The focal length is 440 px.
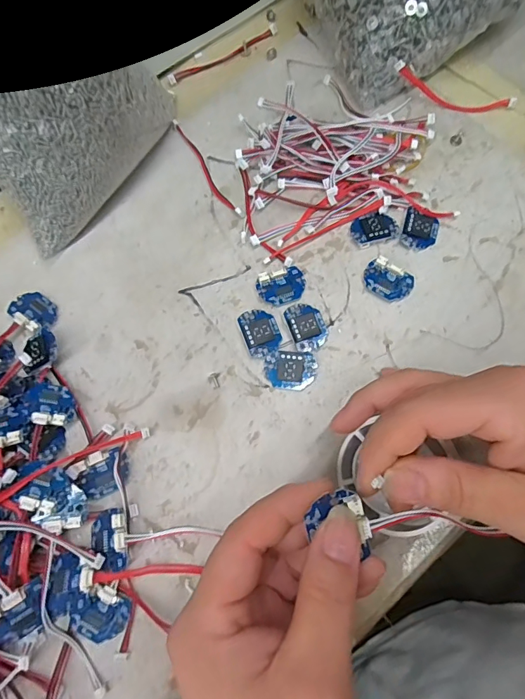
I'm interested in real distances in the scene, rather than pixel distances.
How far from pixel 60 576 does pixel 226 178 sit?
0.251 m

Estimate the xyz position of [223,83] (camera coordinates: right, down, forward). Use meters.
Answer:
(-0.028, -0.194, 0.319)

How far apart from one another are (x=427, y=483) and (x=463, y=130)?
0.251 meters

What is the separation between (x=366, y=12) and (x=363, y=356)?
224mm

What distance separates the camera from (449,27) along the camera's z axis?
285 millimetres

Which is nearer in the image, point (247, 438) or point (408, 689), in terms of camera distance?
point (247, 438)

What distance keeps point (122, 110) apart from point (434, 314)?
21.2 cm

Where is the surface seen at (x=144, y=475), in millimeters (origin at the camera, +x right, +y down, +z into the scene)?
(-64, 68, 238)

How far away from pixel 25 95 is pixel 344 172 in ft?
0.599

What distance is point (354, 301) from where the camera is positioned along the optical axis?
26.3 centimetres

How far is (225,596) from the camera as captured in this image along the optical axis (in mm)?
146

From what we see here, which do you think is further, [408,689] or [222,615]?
[408,689]

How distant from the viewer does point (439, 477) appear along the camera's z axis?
0.158m

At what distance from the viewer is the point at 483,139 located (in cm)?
29.4

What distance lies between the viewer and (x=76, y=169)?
24.9 cm

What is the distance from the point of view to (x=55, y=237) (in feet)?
0.892

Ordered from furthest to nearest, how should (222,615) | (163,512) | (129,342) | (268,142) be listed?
1. (268,142)
2. (129,342)
3. (163,512)
4. (222,615)

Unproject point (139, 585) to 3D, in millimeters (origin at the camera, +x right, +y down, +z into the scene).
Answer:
(-62, 119, 221)

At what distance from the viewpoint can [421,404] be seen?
156mm

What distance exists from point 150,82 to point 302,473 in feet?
0.816

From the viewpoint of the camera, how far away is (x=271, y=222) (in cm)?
28.3

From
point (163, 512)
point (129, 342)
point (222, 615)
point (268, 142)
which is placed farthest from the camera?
point (268, 142)
